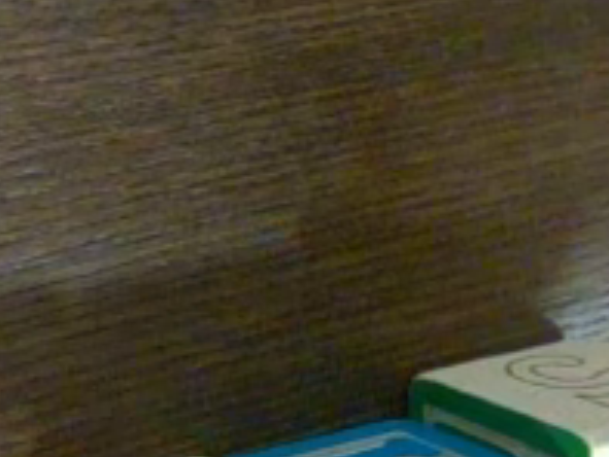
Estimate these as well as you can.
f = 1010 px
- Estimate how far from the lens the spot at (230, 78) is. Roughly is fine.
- 0.12 m
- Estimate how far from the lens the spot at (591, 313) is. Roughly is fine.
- 0.16 m
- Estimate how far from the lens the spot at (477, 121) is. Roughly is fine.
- 0.15 m
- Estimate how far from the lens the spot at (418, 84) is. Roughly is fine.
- 0.14 m
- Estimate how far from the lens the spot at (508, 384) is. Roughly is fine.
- 0.14 m
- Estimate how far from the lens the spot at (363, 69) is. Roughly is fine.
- 0.14 m
